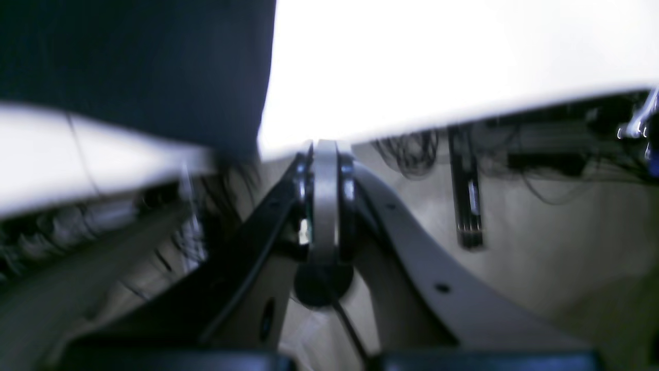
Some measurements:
Comparing the point at (310,103) and the point at (248,249), the more distant object is the point at (310,103).
Comparing the point at (568,291) and the point at (275,45), the more distant object is the point at (568,291).
Comparing the point at (316,55) and the point at (320,201), the more distant object is the point at (316,55).
The depth at the point at (348,21) is 14 centimeters.
The Euclidean distance from the point at (568,291) to the point at (348,21) measures 137 centimeters.
The real-world distance between the point at (310,103) and the point at (248,249) is approximately 10 centimeters.
